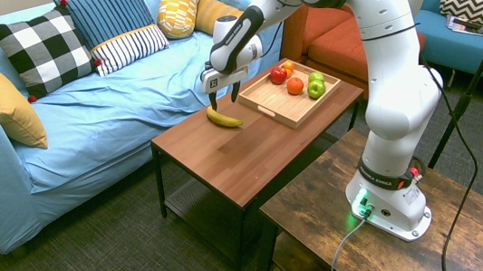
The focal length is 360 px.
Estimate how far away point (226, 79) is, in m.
1.26
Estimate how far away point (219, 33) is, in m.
1.15
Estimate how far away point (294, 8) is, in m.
0.94
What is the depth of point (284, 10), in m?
0.93
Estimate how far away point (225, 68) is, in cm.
106.4
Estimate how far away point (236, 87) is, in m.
1.33
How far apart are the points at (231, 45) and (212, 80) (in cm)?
23.4
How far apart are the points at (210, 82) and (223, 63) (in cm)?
17.7
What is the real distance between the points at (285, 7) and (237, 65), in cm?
23.8
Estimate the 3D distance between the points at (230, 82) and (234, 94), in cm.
8.0
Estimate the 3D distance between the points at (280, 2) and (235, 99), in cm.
52.2
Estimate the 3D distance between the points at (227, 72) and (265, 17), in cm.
21.6
